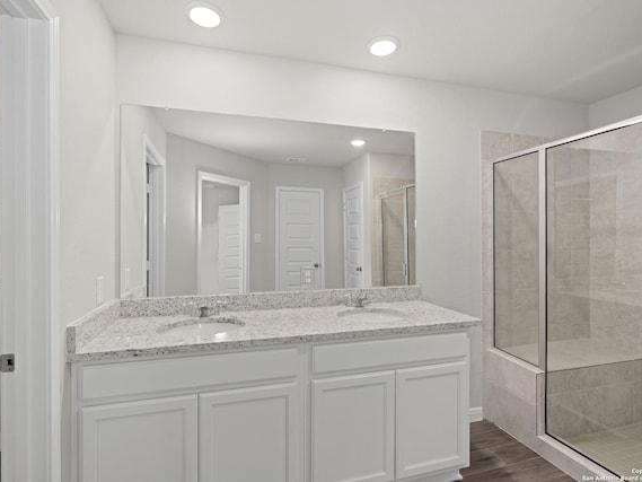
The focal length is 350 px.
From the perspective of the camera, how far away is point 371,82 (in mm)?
2390

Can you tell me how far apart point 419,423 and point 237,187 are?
1.66 metres

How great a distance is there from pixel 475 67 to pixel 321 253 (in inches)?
63.0

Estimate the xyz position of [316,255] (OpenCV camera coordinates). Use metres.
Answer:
(-0.03, 0.10, 2.29)

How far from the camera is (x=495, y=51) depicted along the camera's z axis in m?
2.16

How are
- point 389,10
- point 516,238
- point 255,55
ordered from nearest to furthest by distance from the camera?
point 389,10
point 255,55
point 516,238

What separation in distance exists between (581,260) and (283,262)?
1.86 m

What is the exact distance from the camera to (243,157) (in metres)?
2.20

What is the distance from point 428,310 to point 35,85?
211 cm

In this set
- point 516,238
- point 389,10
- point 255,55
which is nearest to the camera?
point 389,10

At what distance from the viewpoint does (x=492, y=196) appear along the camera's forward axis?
267cm

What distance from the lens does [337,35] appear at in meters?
1.98

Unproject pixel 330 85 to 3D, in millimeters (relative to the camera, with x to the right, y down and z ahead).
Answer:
(58, -1010, 2298)

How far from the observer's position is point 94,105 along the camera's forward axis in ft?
5.26

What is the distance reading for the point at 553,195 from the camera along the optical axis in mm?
2302

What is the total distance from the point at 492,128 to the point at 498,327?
4.92 ft

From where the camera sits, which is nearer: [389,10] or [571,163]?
[389,10]

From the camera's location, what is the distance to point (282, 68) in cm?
220

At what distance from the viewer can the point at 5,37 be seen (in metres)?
1.15

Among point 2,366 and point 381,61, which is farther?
point 381,61

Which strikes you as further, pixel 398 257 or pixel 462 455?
pixel 398 257

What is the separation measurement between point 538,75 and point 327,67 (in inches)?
58.2

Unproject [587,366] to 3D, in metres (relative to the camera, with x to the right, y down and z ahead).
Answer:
(1.68, 0.79, 2.24)
